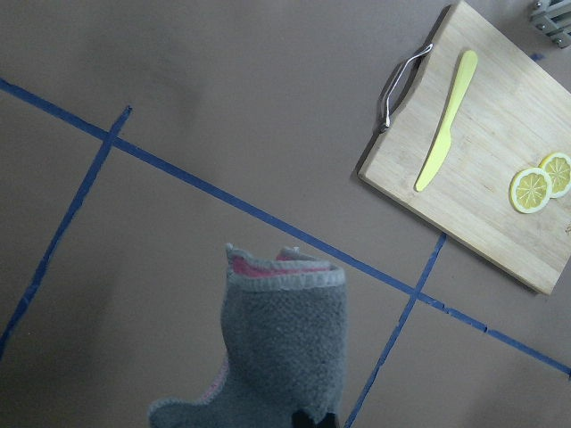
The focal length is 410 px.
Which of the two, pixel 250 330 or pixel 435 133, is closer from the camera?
pixel 250 330

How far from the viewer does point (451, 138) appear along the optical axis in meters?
0.495

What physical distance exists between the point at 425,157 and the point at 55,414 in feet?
1.610

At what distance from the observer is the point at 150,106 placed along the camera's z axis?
41.9 centimetres

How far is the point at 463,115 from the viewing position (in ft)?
1.624

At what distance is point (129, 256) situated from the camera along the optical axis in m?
0.430

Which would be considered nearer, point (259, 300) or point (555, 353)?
point (259, 300)

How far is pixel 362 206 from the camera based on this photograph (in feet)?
1.613

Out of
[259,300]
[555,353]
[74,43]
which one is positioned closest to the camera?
[259,300]

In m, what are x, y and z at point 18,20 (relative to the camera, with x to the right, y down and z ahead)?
(-0.247, -0.181, 0.380)

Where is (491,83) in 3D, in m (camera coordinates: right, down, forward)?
(0.248, -0.161, 0.500)

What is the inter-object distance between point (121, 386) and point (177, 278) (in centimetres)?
12.9

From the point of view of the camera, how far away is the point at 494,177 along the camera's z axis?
0.517 meters

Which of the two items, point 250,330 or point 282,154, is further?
point 282,154

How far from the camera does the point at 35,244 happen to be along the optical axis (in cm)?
40.5

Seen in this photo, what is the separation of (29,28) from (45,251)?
211 millimetres

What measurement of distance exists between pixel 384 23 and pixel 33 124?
385 mm

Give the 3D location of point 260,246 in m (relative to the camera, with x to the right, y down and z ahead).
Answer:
(-0.029, 0.034, 0.465)

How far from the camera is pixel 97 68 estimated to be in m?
0.402

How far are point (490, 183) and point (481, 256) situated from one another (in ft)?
0.321

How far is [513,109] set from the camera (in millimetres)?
512

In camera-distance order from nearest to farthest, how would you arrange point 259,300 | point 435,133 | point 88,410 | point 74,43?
point 259,300 < point 74,43 < point 88,410 < point 435,133

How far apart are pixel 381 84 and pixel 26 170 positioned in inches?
15.15
